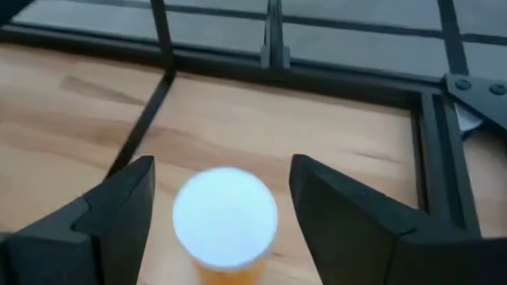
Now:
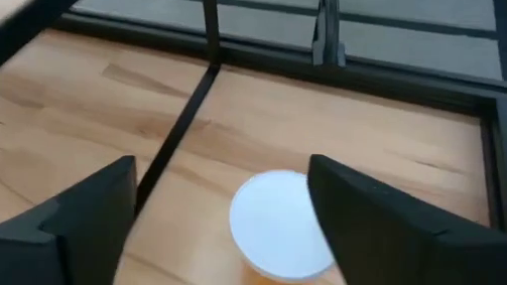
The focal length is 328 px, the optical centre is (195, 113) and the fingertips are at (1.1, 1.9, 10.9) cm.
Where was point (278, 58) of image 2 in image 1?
[229, 64]
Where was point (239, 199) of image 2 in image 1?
[182, 198]
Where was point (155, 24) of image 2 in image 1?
[111, 35]
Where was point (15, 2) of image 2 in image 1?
out of view
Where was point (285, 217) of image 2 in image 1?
[226, 211]
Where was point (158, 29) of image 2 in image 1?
[114, 40]
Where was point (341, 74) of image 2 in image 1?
[287, 75]
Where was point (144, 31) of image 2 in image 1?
[100, 42]
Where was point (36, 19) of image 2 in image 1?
out of view
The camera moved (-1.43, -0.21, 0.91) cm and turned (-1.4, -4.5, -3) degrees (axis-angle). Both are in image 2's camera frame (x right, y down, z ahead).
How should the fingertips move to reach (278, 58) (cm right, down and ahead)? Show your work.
Same point in image 1: (229, 64)
Lens distortion: small
With the camera's turn undone = (229, 64) rotated by (1.4, 4.5, 3) degrees = (258, 58)
Parallax in x = 258 - 278 = -20 px
Pixels from centre = 258 - 195 = 63 px
Depth = (focal length * move right - pixels from centre * move ahead) / parallax = (328 * (-1.43) - 63 * 0.91) / (-20) = (-469.04 - 57.33) / (-20) = -526.37 / (-20) = 26.3 cm
Right of the camera = (x - centre x) * depth / focal length = (278 - 195) * 26.3 / 328 = 6.7 cm
Down from the camera = (y - centre y) * depth / focal length = (58 - 113) * 26.3 / 328 = -4.4 cm
Offset = (right, down, depth) - fingertips = (6.7, -4.4, 26.3) - (1.1, 1.9, 10.9) = (5.6, -6.3, 15.4) cm
Between the fingers? no
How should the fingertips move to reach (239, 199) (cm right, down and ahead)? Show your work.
Same point in image 1: (182, 198)
Lens distortion: small
With the camera's turn undone = (182, 198) rotated by (1.4, 4.5, 3) degrees = (204, 189)
Parallax in x = 204 - 239 = -35 px
Pixels from centre = 204 - 195 = 9 px
Depth = (focal length * move right - pixels from centre * move ahead) / parallax = (328 * (-1.43) - 9 * 0.91) / (-35) = (-469.04 - 8.19) / (-35) = -477.23 / (-35) = 13.6 cm
Right of the camera = (x - centre x) * depth / focal length = (239 - 195) * 13.6 / 328 = 1.8 cm
Down from the camera = (y - centre y) * depth / focal length = (199 - 113) * 13.6 / 328 = 3.6 cm
Offset = (right, down, depth) - fingertips = (1.8, 3.6, 13.6) - (1.1, 1.9, 10.9) = (0.7, 1.7, 2.7) cm
Between the fingers? no
